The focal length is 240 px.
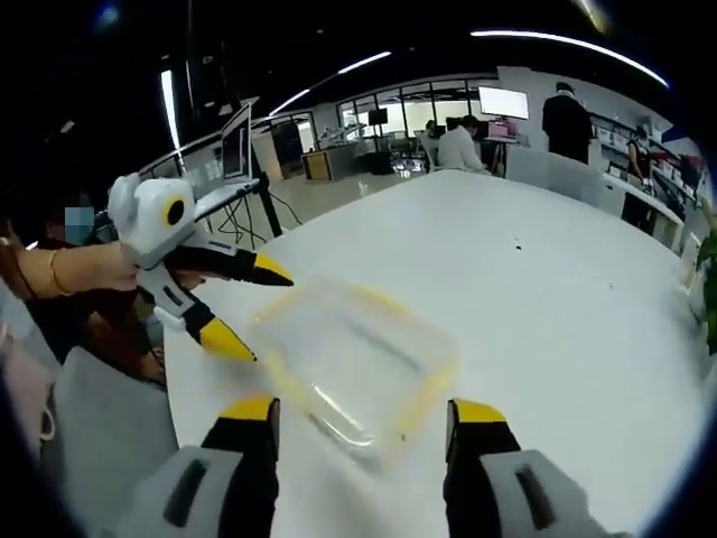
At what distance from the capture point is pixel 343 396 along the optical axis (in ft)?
0.673

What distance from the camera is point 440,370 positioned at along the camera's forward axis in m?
0.209

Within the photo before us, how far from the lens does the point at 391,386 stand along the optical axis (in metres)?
0.206

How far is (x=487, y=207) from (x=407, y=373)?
0.503 meters

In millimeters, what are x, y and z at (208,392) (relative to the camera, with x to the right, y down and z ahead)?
(-181, 131, 219)

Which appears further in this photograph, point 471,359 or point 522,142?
point 522,142

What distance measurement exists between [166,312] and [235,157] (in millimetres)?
664

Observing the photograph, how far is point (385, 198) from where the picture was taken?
66.4 centimetres

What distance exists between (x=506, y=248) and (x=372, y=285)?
0.837 feet

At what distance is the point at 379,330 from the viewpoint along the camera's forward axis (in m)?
0.266

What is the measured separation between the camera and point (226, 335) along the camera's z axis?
0.158 meters

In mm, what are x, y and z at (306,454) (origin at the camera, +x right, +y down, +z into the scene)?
(-45, 146, 160)

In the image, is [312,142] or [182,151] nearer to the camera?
[182,151]

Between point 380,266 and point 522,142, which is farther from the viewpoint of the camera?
point 522,142

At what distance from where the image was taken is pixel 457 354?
0.718 ft

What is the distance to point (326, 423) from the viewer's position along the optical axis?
0.603ft

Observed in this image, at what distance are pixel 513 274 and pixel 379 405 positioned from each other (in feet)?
0.893
